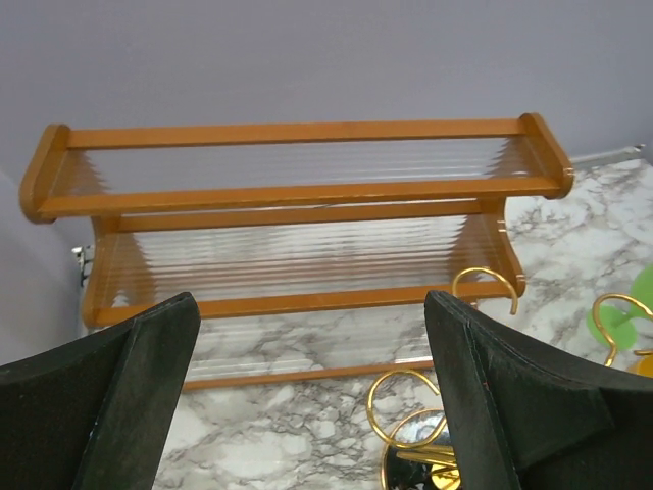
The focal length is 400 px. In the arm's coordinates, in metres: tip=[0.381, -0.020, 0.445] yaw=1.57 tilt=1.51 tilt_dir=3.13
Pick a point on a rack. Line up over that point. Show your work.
Rack: at (263, 218)
Going straight down, the gripper lands at: (301, 472)
Error right in the picture: about -0.058 m
Error up in the picture: about 0.271 m
Picture right, in the arm's axes = (cos(yaw), sin(yaw)) = (cos(1.57), sin(1.57)) = (0.001, 1.000)
Picture up, in the arm's axes = (-sin(yaw), cos(yaw)) = (-1.000, 0.001)
Move = error right * picture right + error up * picture up = -0.058 * (0.001, 1.000) + 0.271 * (-1.000, 0.001) = (-0.271, -0.058) m
Goal = tip + move = (0.381, -0.020) + (-0.271, -0.058) = (0.110, -0.078) m
Distance to move = sqrt((-0.271)^2 + (-0.058)^2) = 0.277 m
Lined up before the move (within 0.02 m)? 0.277 >= 0.02, so no
